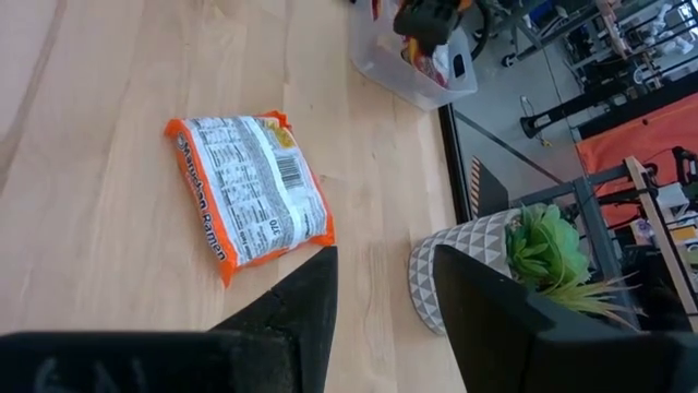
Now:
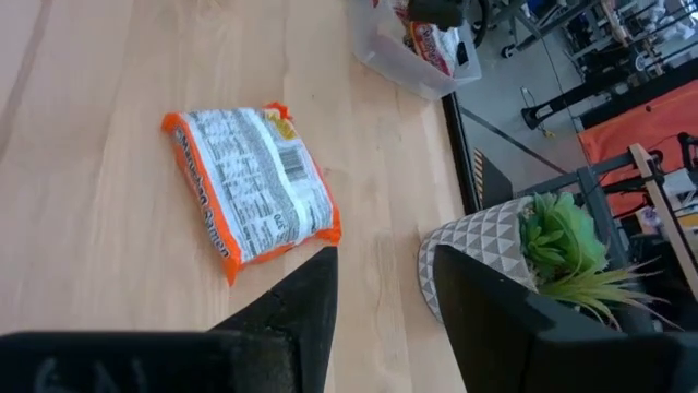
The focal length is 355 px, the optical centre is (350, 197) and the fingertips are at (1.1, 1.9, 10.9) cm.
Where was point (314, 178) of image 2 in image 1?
[310, 186]
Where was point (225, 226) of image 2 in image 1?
[222, 230]
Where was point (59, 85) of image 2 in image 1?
[69, 89]
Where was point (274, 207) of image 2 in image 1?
[270, 214]
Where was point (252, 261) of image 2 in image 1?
[247, 264]
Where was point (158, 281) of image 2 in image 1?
[156, 282]
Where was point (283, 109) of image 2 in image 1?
[282, 118]
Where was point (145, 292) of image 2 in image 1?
[143, 293]
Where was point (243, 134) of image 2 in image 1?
[243, 142]
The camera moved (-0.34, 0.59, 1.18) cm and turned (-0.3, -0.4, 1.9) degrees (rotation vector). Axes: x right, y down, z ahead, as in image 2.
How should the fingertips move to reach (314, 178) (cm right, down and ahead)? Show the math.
In image 1: (310, 186)
Lens distortion: small
Corrected for the turn = (310, 186) rotated by (0.3, 0.4, -1.9) degrees = (312, 185)
Parallax in y = 185 - 178 = 7 px, too small to triangulate
Depth ~ 31.2 cm
Right of the camera = (x - centre x) * depth / focal length = (314 - 350) * 31.2 / 355 = -3.2 cm
Down from the camera = (y - centre y) * depth / focal length = (178 - 197) * 31.2 / 355 = -1.7 cm
From the fingertips = (right, down, depth) - fingertips = (-3.2, -1.7, 31.2) - (1.1, 1.9, 10.9) = (-4.3, -3.6, 20.3) cm
Between the fingers? no
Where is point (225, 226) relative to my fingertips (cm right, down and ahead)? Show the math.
In image 1: (222, 230)
Lens distortion: small
Corrected for the turn = (222, 230) rotated by (0.3, 0.4, -1.9) degrees = (226, 232)
Parallax in y = 232 - 226 = 6 px, too small to triangulate
Depth ~ 25.2 cm
Right of the camera = (x - centre x) * depth / focal length = (225 - 350) * 25.2 / 355 = -8.9 cm
Down from the camera = (y - centre y) * depth / focal length = (226 - 197) * 25.2 / 355 = 2.1 cm
From the fingertips = (right, down, depth) - fingertips = (-8.9, 2.1, 25.2) - (1.1, 1.9, 10.9) = (-10.0, 0.2, 14.3) cm
Between the fingers? no
